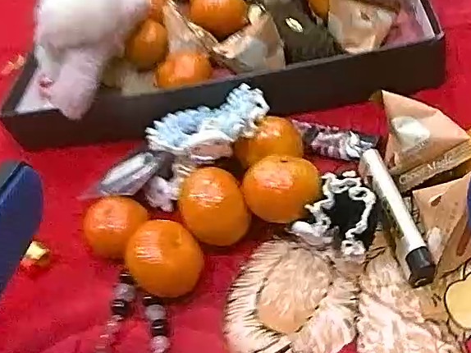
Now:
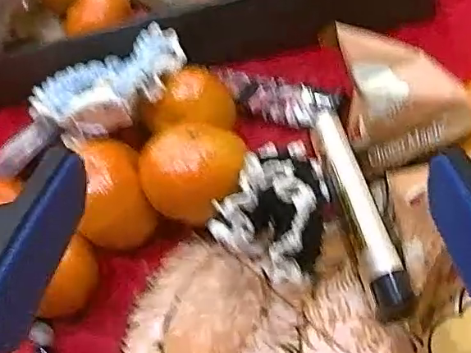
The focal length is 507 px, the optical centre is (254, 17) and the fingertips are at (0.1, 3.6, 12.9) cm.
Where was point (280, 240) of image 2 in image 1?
[354, 227]
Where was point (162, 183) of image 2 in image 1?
[265, 195]
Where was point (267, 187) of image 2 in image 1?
[342, 193]
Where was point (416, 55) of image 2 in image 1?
[434, 111]
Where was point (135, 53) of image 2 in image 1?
[229, 104]
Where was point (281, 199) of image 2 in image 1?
[354, 200]
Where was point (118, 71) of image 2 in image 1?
[218, 117]
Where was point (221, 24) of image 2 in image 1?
[290, 84]
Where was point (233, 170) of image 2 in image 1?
[313, 185]
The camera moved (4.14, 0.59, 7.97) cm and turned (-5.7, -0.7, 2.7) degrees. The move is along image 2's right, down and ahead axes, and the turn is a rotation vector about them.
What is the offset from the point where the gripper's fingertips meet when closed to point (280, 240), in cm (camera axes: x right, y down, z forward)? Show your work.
Same point in image 1: (354, 227)
Lens distortion: too large to triangulate
Depth by eye ≈ 13.0 cm
Right of the camera ≈ 0.7 cm
Down from the camera ≈ 6.2 cm
Offset = (right, down, depth) - fingertips = (0.7, 6.2, 13.0) - (0.1, 3.6, 12.9) = (0.6, 2.6, 0.1) cm
Between the fingers? no
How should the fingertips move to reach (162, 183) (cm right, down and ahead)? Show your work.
Same point in image 1: (265, 195)
Lens distortion: small
Without the rotation = (265, 195) rotated by (5.7, 0.7, -2.7) degrees = (278, 139)
Parallax in x = 278 - 162 = 116 px
Pixels from centre = 278 - 254 = 24 px
Depth = (focal length × move right - pixels from centre × move ahead) / parallax = (507 × 4.14 - 24 × 7.97) / 116 = (2098.98 - 191.28) / 116 = 1907.7 / 116 = 16.4 cm
Right of the camera ≈ -3.1 cm
Down from the camera ≈ 5.7 cm
Offset = (right, down, depth) - fingertips = (-3.1, 5.7, 16.4) - (0.1, 3.6, 12.9) = (-3.2, 2.1, 3.5) cm
Between the fingers? no
